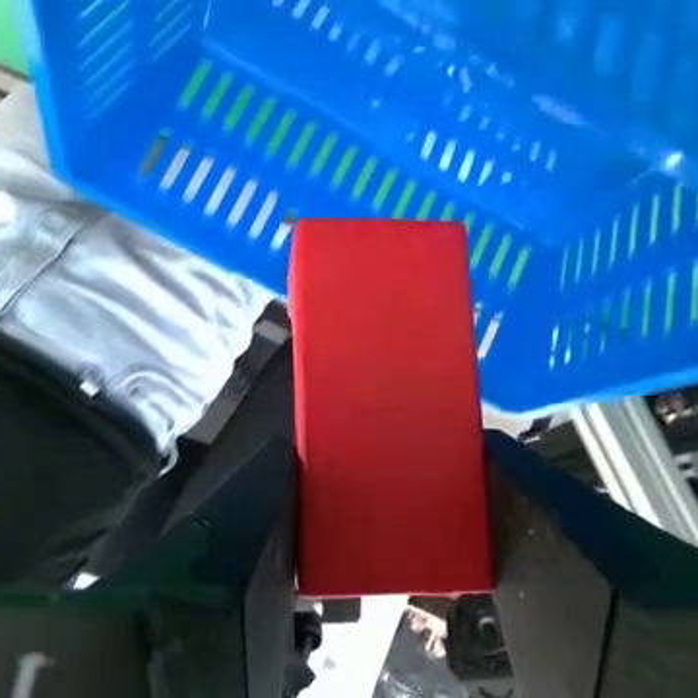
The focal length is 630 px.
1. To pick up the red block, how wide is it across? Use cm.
2.8
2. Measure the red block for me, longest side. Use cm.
5.7
